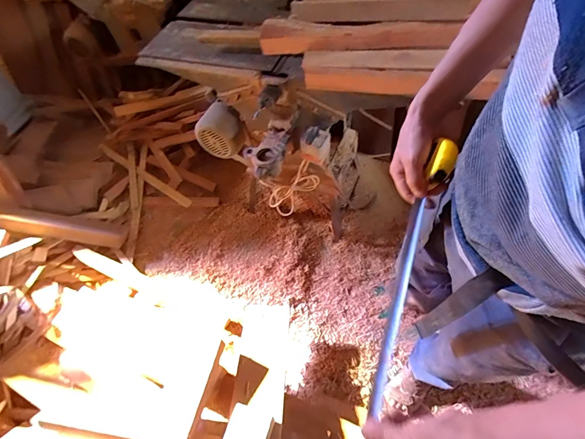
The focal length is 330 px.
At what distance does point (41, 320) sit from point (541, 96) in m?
1.629

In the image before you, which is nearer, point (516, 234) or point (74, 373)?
point (516, 234)

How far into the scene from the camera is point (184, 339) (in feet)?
4.165

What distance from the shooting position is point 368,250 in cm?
138.0

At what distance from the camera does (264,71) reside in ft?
3.179

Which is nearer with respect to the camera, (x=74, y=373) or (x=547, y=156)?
(x=547, y=156)

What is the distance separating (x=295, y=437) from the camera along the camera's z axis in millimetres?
933

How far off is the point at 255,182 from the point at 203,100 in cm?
60.4

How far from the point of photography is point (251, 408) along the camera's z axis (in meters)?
0.912

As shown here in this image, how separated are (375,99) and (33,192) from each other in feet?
5.407

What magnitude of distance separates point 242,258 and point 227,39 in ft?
2.752

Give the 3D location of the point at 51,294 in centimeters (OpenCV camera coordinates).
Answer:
(-97.0, 30.1, 133.7)

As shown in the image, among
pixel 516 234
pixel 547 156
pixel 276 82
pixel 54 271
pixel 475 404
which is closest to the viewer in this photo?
pixel 547 156

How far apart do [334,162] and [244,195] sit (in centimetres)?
56.6

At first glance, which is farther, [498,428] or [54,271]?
[54,271]

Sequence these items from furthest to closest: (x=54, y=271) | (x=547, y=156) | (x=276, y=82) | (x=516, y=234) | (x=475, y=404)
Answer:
(x=54, y=271) > (x=475, y=404) > (x=276, y=82) > (x=516, y=234) > (x=547, y=156)

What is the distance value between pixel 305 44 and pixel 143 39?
140.4 cm

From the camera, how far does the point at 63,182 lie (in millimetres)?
1692

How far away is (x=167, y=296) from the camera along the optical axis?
140.5 centimetres

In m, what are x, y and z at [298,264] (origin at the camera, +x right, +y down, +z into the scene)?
(0.024, 0.184, 1.372)

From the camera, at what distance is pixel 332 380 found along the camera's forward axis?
1.096m

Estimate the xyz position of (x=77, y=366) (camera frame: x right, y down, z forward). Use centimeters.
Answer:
(-77.0, 52.7, 119.1)

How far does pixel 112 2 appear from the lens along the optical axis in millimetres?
1663
